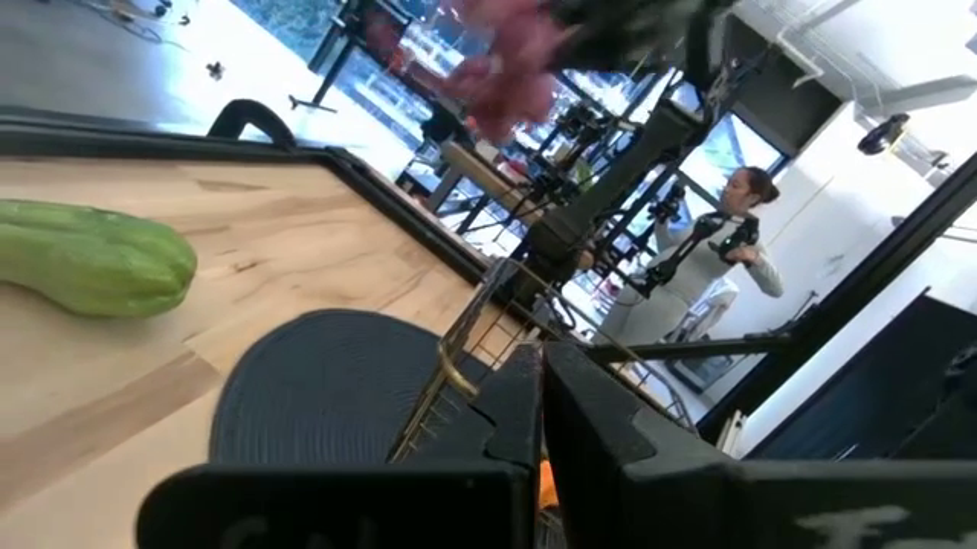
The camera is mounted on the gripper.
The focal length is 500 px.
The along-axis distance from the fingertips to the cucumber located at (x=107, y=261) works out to 5.9 in.
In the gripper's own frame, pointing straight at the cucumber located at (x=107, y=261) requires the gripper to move down.
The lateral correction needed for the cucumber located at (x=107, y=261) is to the left.
